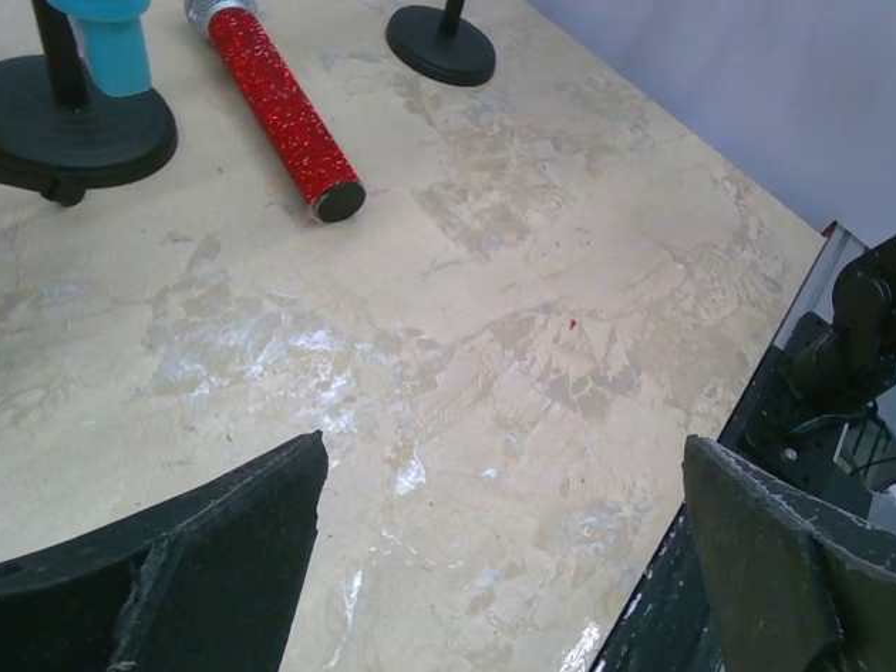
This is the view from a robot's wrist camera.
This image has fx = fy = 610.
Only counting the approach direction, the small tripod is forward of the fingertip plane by 21.3 cm.
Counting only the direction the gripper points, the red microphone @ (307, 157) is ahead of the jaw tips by 28.6 cm.
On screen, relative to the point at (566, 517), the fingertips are higher.
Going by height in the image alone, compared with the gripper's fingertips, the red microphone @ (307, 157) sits higher.
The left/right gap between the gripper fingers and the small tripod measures 26.3 cm left.
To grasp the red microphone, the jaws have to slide left.
